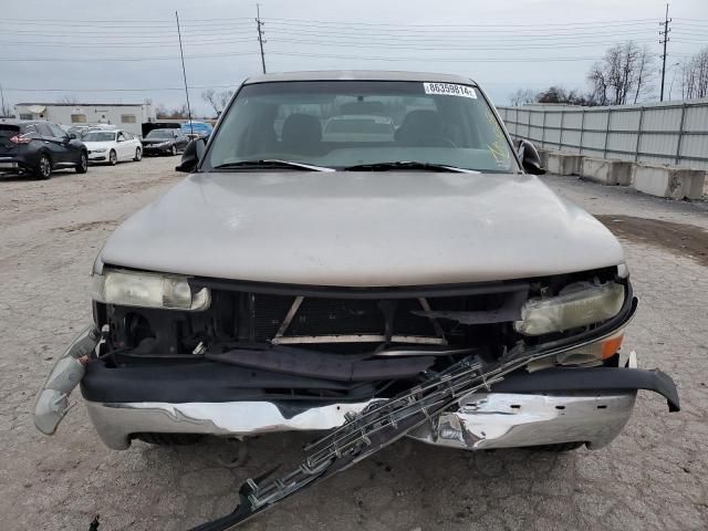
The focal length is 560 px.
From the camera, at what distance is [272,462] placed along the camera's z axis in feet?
8.47

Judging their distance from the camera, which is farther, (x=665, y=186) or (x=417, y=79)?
(x=665, y=186)

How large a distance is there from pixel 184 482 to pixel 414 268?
1.49 m

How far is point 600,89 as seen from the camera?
196 feet

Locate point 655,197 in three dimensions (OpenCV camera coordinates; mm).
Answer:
(6446, -1455, 11914)

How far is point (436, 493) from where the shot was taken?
7.86 feet

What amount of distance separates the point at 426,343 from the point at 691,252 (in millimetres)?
6104

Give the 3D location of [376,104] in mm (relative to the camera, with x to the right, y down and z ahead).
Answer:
(142, -1007, 3484)

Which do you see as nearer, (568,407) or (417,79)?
(568,407)

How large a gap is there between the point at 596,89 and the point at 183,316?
220 feet

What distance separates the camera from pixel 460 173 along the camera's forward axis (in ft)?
9.64

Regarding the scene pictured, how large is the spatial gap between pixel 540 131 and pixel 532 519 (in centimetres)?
2616

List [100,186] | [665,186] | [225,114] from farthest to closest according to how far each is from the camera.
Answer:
[100,186]
[665,186]
[225,114]

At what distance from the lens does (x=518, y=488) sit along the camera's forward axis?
2.44 metres

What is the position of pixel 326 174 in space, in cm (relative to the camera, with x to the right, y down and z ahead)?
(-14, -47, 285)

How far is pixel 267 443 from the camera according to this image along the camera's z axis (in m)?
2.72

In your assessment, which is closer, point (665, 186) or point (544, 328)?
point (544, 328)

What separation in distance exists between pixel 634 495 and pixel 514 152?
1922 millimetres

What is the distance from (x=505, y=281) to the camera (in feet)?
6.31

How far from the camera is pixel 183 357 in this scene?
204 cm

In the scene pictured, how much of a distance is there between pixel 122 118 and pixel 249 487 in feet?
179

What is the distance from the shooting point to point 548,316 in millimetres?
1940

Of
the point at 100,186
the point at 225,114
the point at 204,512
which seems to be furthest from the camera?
the point at 100,186
